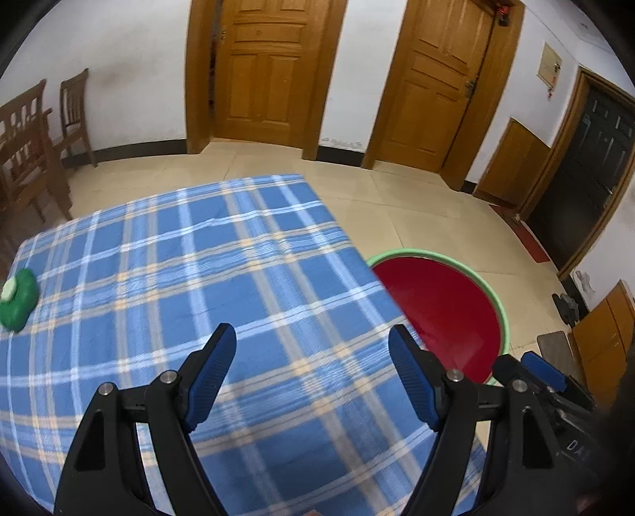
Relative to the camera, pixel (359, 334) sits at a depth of 21.5 cm.
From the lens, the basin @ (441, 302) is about 38.8 cm away.
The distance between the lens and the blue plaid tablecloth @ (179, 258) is 23.9 cm.
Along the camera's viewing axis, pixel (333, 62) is 114.2 cm out.
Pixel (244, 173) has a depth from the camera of 143.4 cm.
